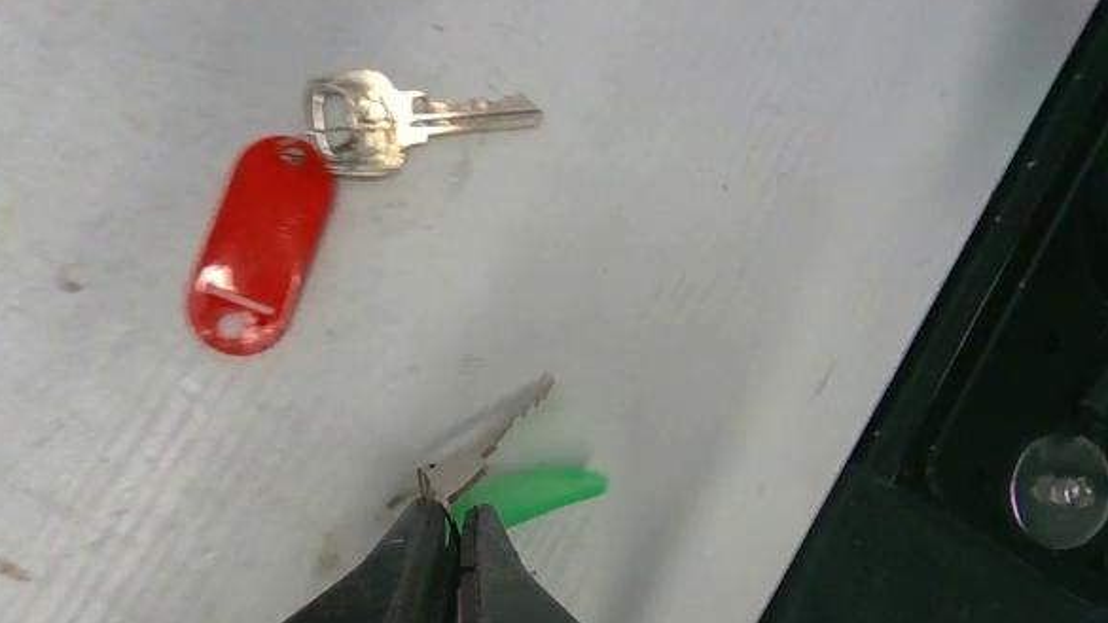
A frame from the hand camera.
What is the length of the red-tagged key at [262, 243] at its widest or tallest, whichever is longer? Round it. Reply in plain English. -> Maybe 5 cm.
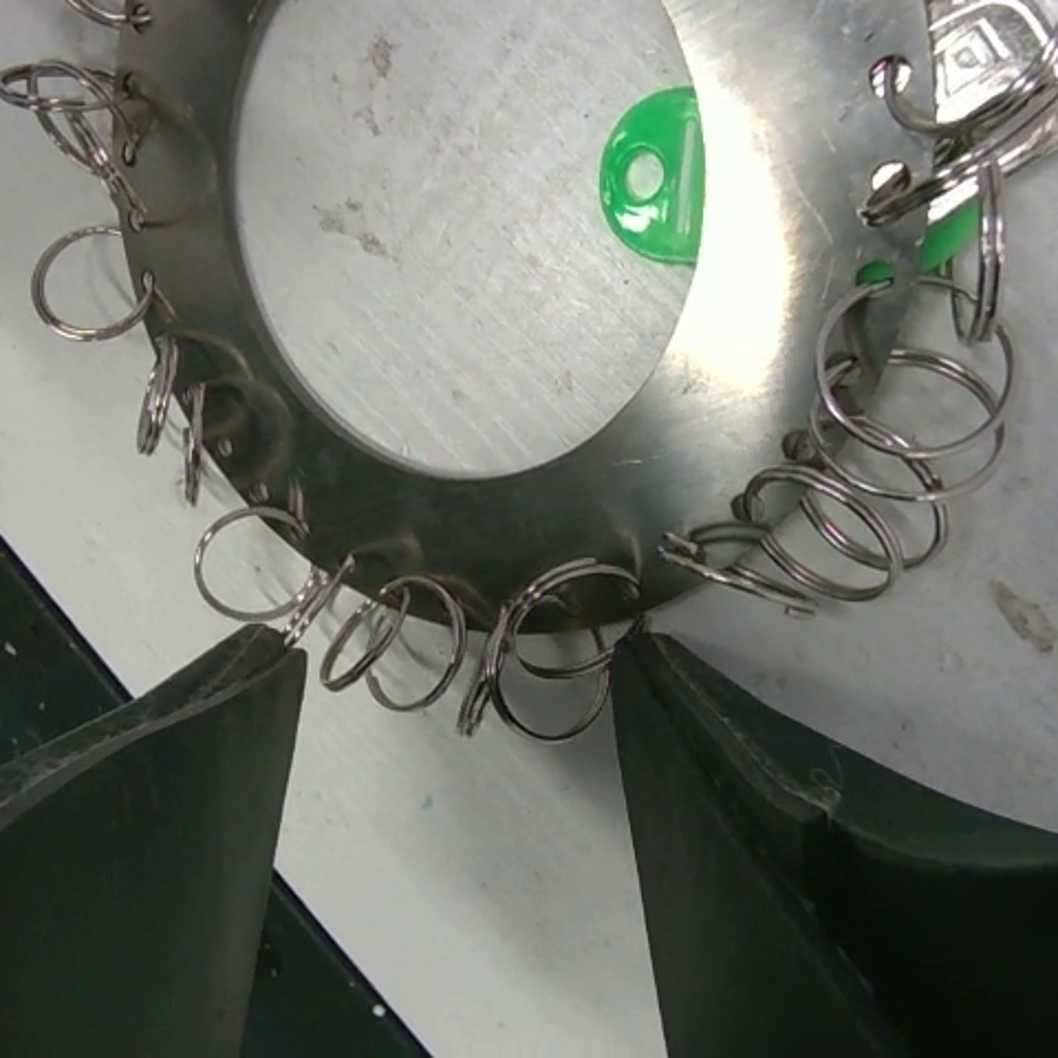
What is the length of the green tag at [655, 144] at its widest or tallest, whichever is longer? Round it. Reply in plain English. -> Maybe 2 cm.
